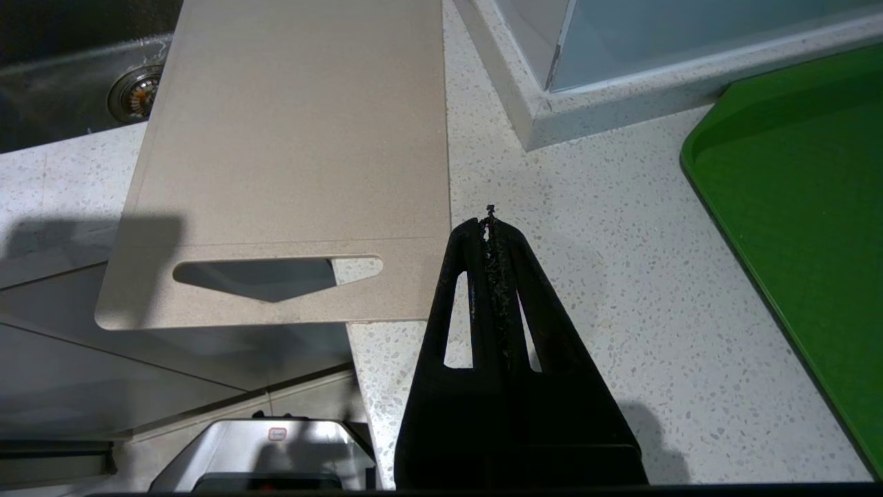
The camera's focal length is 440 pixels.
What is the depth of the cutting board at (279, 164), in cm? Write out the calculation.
Real size ≈ 25.1 cm
Edge pixels: (136, 164), (447, 164)
Apparent size = 447 − 136 = 311 px
Depth = focal length × real size ÷ apparent size = 440 × 25.1 ÷ 311 = 35.5 cm
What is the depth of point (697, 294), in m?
0.30
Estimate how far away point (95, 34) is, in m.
0.68
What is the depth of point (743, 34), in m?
0.33
